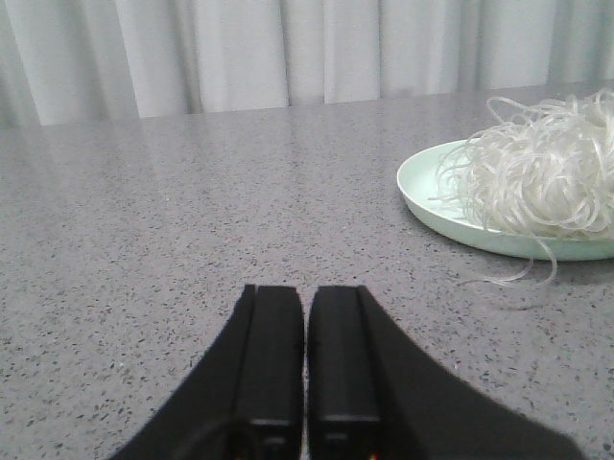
Quick one: depth of the plate at pixel [433, 193]? No need to be exact. Tell me briefly. Answer: Estimated at 36 cm.
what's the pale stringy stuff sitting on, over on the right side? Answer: a pale green plate
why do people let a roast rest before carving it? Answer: resting helps the meat hold on to its juices when you cut it.
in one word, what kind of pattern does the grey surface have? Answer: speckled
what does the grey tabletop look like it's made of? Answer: it looks like granite or some similar stone.
